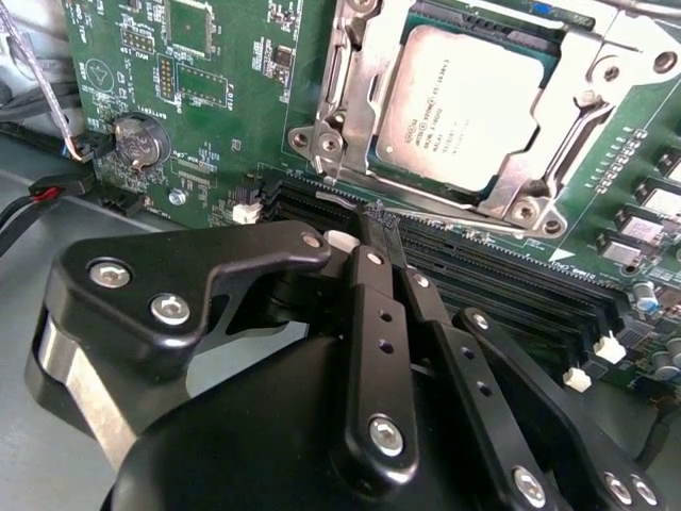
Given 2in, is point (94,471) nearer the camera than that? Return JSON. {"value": false}
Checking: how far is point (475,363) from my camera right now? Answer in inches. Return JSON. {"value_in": 3.7}
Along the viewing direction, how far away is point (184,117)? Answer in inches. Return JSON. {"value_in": 6.4}
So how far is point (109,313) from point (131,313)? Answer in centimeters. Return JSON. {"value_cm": 0.3}
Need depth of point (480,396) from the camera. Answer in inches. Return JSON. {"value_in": 3.2}
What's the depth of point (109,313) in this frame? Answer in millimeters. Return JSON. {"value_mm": 67}
